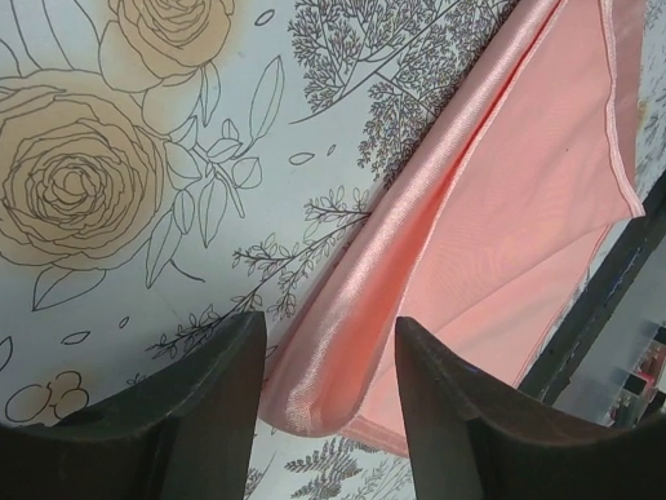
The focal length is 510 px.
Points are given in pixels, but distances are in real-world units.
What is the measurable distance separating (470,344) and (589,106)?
14.0 cm

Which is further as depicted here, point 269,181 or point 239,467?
point 269,181

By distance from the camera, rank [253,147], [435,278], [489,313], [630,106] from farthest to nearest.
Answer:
[630,106] > [489,313] > [435,278] > [253,147]

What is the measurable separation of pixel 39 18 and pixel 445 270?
17.4 cm

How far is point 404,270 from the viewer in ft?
0.59

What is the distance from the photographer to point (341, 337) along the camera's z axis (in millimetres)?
165

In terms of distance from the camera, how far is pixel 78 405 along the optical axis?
4.70 inches

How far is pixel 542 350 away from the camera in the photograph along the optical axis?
15.02 inches

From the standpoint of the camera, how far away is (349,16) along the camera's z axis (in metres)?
0.13

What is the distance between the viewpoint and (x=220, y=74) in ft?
0.38

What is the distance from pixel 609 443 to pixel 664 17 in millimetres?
348

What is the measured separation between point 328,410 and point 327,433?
0.01m

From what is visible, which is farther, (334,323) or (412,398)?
(334,323)

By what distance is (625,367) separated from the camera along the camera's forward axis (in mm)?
734

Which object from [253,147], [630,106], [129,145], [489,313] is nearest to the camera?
[129,145]

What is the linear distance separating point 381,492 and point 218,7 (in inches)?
9.74

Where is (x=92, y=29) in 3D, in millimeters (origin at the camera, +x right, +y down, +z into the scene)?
(-44, -41, 93)

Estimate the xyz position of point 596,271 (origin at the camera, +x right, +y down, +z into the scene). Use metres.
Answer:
(0.215, 0.018, 0.411)

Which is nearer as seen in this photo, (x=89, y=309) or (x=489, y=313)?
(x=89, y=309)

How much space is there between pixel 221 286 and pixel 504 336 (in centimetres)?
22.5

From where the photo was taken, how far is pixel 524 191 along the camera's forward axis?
0.815ft

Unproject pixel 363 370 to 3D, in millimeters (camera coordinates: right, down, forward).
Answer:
(11, 43, 182)

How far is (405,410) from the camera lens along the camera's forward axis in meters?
0.13
